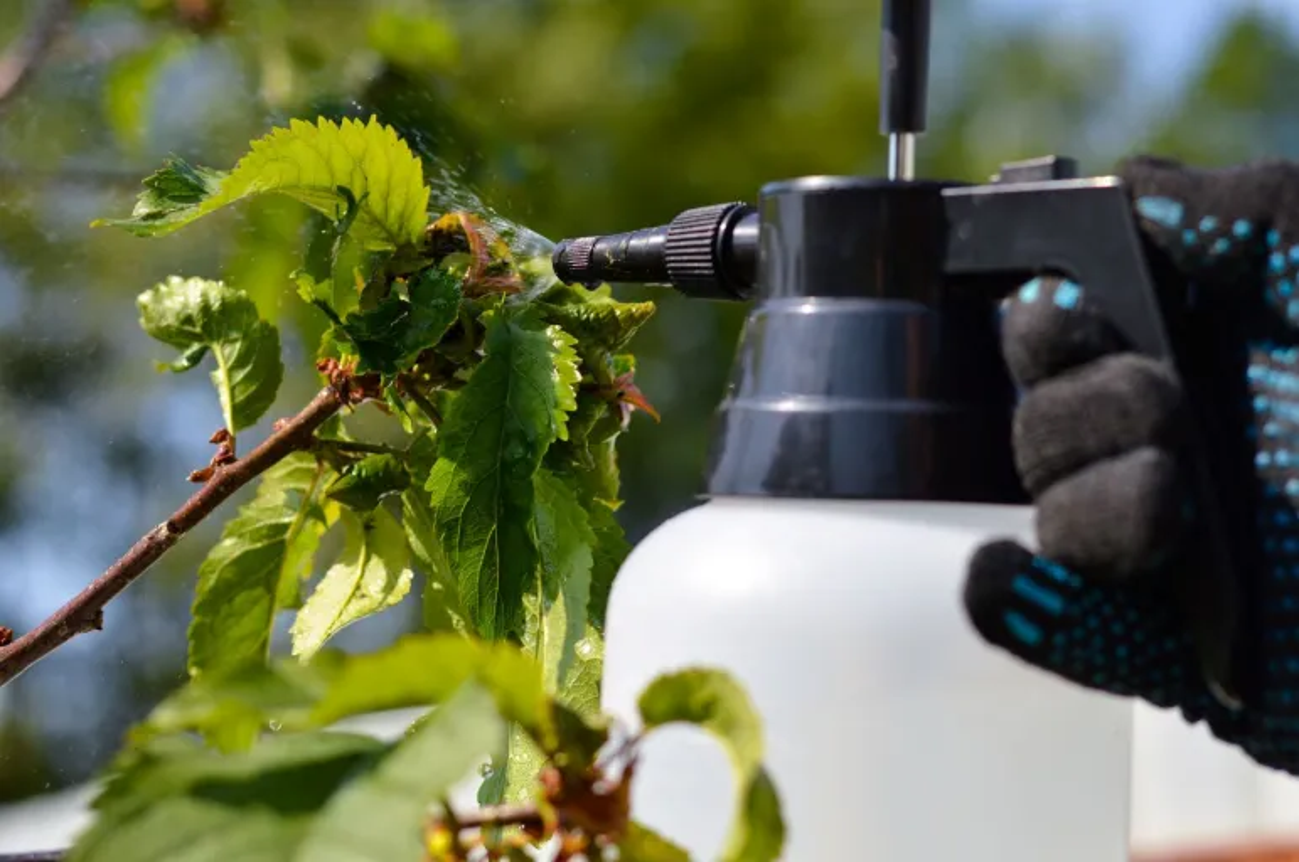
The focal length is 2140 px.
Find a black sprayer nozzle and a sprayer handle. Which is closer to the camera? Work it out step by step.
Black sprayer nozzle: pixel (673, 255), depth ≈ 50.2 cm
Sprayer handle: pixel (1136, 308), depth ≈ 42.2 cm
Depths: 42.2 < 50.2
Closer: sprayer handle
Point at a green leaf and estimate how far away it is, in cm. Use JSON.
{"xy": [299, 179], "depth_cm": 52.4}
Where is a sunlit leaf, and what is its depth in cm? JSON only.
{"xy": [556, 625], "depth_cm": 53.2}
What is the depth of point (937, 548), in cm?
45.2
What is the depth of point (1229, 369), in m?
0.428
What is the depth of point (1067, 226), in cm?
43.3
